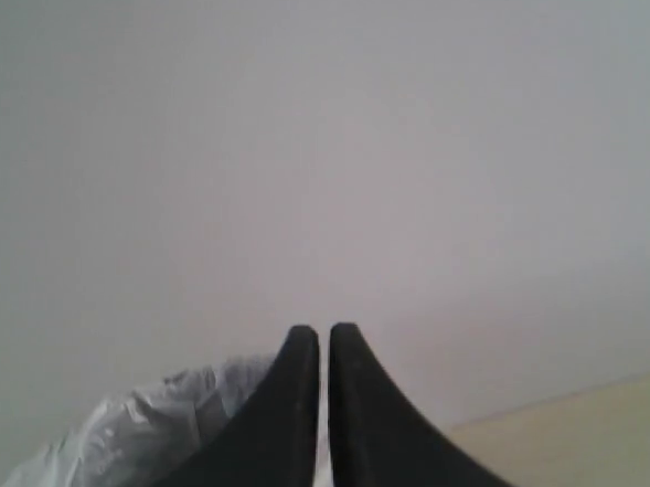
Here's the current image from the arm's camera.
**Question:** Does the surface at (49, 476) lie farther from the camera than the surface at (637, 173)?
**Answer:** no

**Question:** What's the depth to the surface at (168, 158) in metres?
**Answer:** 0.612 m

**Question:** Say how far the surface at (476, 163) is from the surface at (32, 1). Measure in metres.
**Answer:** 0.515 m

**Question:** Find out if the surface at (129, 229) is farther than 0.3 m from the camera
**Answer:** yes

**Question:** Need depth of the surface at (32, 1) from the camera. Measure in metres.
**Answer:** 0.566 m

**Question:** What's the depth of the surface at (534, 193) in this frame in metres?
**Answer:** 0.642 m

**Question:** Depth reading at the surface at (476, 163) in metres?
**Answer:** 0.633 m

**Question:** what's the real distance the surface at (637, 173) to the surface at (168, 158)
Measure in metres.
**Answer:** 0.541 m

